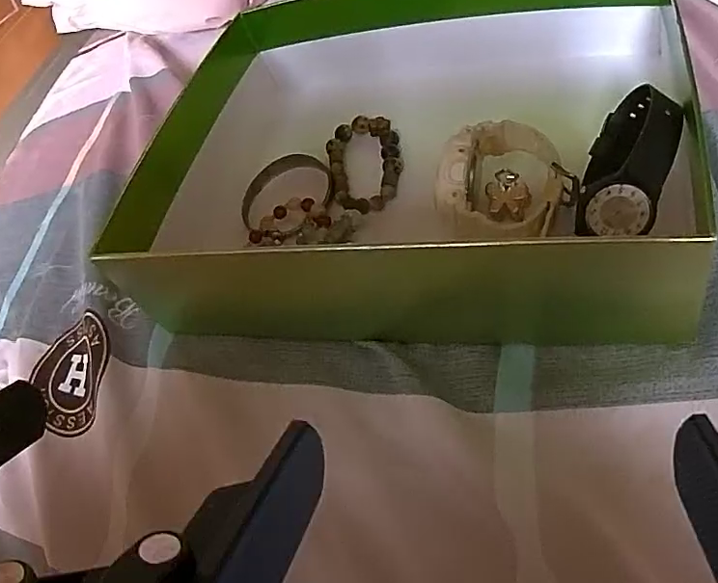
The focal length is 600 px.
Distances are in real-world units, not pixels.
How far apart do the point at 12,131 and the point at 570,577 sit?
2.450 ft

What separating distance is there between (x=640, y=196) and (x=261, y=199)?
0.731 ft

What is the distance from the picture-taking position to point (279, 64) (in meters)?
0.398

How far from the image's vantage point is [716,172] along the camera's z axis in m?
0.251

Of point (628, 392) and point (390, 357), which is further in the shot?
point (390, 357)

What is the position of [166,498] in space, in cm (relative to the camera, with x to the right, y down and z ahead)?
(-9.8, 9.9, 27.0)

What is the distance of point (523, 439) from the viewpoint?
221 millimetres

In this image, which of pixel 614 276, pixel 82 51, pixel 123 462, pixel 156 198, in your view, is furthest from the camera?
pixel 82 51

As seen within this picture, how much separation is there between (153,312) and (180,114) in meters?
0.116

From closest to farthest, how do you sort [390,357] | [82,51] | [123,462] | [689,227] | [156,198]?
[689,227] → [390,357] → [123,462] → [156,198] → [82,51]

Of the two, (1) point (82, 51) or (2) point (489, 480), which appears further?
(1) point (82, 51)

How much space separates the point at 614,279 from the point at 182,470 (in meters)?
0.216

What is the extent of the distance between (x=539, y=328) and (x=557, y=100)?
16.0 centimetres

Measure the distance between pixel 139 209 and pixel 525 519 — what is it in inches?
9.60

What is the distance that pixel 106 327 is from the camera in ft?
1.149

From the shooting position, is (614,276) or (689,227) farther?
(689,227)

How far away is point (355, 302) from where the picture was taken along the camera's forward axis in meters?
0.244

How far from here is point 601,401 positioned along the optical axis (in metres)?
0.216

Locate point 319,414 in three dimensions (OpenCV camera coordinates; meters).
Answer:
(-0.019, 0.055, 0.263)

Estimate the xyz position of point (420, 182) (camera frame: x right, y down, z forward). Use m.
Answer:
(0.032, -0.059, 0.319)

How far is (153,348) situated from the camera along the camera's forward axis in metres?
0.327

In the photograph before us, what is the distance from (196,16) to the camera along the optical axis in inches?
20.44

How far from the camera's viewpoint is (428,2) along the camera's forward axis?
1.074 ft
